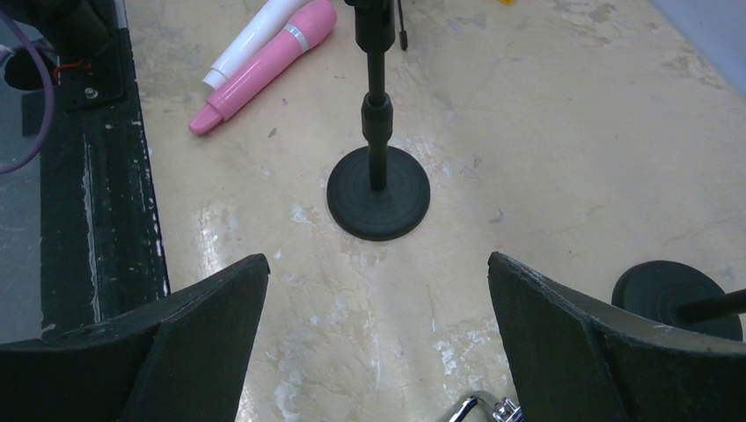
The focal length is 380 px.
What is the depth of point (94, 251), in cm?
38.0
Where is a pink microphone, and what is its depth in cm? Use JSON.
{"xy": [311, 22], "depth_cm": 46.8}
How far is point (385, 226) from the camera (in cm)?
38.6
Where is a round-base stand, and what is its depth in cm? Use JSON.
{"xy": [382, 214], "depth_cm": 39.0}
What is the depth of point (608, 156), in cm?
43.6
